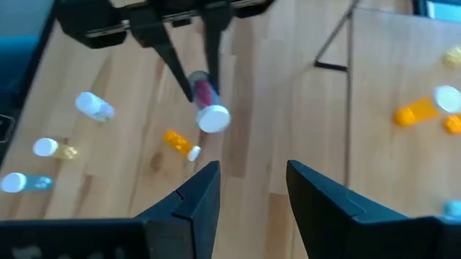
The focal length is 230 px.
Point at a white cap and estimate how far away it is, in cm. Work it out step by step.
Position in the image: (45, 146)
Opposite edges: (33, 147), (57, 147)
Span in the image = 57 - 33 = 24 px
True span: about 3.2 cm
Depth = focal length * true span / span in the image = 230 * 3.2 / 24 = 30.7 cm
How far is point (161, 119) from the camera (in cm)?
41.4
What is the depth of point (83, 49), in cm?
44.0
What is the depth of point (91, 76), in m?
0.428
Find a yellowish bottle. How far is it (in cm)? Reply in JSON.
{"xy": [173, 139], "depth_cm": 39.9}
